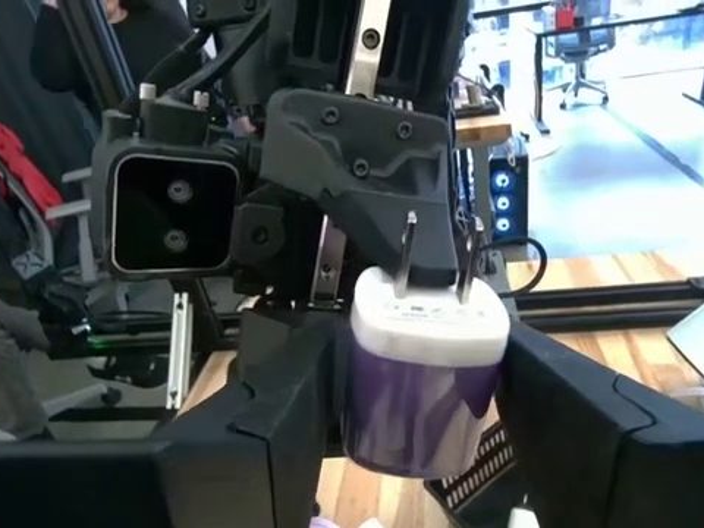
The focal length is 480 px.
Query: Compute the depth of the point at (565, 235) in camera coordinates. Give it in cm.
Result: About 243.5cm.
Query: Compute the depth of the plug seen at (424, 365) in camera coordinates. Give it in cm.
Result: About 8.8cm.
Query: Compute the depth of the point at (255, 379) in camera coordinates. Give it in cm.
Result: About 7.5cm.
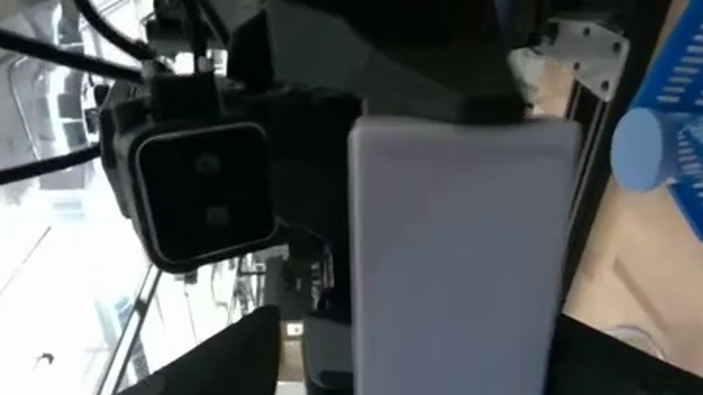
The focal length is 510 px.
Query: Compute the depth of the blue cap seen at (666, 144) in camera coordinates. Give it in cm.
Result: About 24.6cm.
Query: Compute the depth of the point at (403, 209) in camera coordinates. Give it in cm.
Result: About 7.5cm.
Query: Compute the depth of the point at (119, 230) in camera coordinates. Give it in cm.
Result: About 359.9cm.
